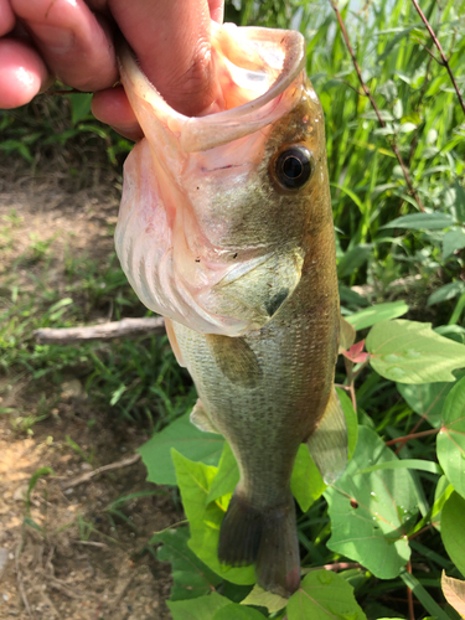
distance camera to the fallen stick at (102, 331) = 102.8 centimeters
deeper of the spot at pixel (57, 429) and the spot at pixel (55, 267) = the spot at pixel (55, 267)
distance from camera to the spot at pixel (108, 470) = 101.2 centimeters
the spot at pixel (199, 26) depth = 45.3 centimeters
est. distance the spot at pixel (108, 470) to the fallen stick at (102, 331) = 21.3 centimeters
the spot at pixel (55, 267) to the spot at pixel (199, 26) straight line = 91.2 centimeters
